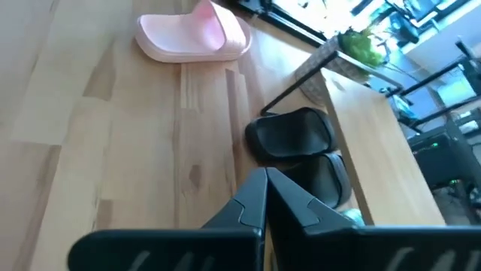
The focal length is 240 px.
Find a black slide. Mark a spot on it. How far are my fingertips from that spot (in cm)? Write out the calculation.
Where the fingertips would meet: at (268, 177), depth: about 10.9 cm
Black slide: at (289, 136), depth: about 45.7 cm
Ahead = object depth - fingertip depth = 45.7 - 10.9 = 34.8 cm
Right of the fingertips: about 7.4 cm
Down from the fingertips: about -1.8 cm
Total distance = sqrt(ahead^2 + right^2 + down^2) = sqrt(34.8^2 + 7.4^2 + (-1.8)^2) = 35.6 cm
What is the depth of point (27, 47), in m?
0.291
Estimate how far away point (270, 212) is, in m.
0.090
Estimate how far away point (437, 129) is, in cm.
290.1
